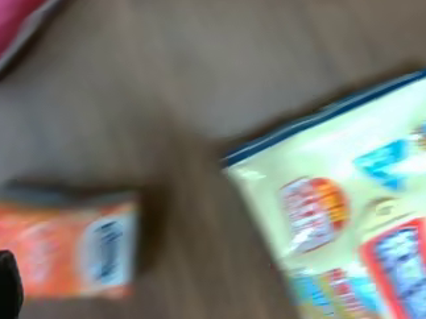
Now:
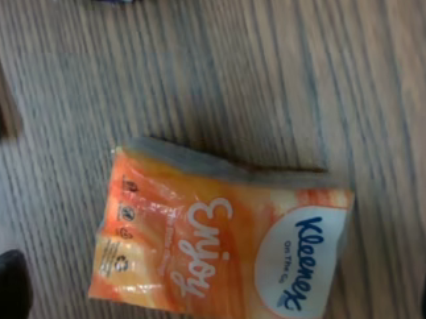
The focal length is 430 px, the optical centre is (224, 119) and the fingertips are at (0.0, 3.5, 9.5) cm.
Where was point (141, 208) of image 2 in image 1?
[1, 234]
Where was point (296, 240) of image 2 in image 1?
[102, 237]
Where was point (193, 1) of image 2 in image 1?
[23, 87]
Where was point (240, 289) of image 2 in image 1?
[71, 273]
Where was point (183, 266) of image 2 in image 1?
[34, 266]
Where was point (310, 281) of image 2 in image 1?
[115, 261]
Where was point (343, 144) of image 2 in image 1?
[140, 167]
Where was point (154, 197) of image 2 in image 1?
[9, 226]
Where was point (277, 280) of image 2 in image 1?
[93, 264]
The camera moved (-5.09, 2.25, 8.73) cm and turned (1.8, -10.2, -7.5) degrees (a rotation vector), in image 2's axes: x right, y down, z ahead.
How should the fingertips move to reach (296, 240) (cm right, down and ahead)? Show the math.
In image 1: (102, 237)
Lens distortion: small
Corrected for the turn = (102, 237) rotated by (-1.8, 10.2, 7.5) degrees = (166, 235)
Parallax in x = 166 - 296 = -130 px
Pixels from centre = 166 - 224 = -58 px
Depth = (focal length * move right - pixels from centre * move ahead) / parallax = (430 * (-5.09) - (-58) * 8.73) / (-130) = (-2188.7 - (-506.34)) / (-130) = -1682.36 / (-130) = 12.9 cm
Right of the camera = (x - centre x) * depth / focal length = (296 - 224) * 12.9 / 430 = 2.2 cm
Down from the camera = (y - centre y) * depth / focal length = (240 - 119) * 12.9 / 430 = 3.6 cm
From the fingertips = (right, down, depth) - fingertips = (2.2, 3.6, 12.9) - (0.0, 3.5, 9.5) = (2.2, 0.1, 3.4) cm
Between the fingers? no
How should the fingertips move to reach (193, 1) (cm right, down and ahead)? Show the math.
In image 1: (23, 87)
Lens distortion: small
Corrected for the turn = (23, 87) rotated by (-1.8, 10.2, 7.5) degrees = (115, 83)
Parallax in y = 83 - 1 = 82 px
Pixels from centre = 83 - 119 = -36 px
Depth = (focal length * move down - pixels from centre * move ahead) / parallax = (430 * 2.25 - (-36) * 8.73) / 82 = (967.5 - (-314.28)) / 82 = 1281.78 / 82 = 15.6 cm
Right of the camera = (x - centre x) * depth / focal length = (193 - 224) * 15.6 / 430 = -1.1 cm
Down from the camera = (y - centre y) * depth / focal length = (1 - 119) * 15.6 / 430 = -4.3 cm
From the fingertips = (right, down, depth) - fingertips = (-1.1, -4.3, 15.6) - (0.0, 3.5, 9.5) = (-1.1, -7.8, 6.1) cm
Between the fingers? no
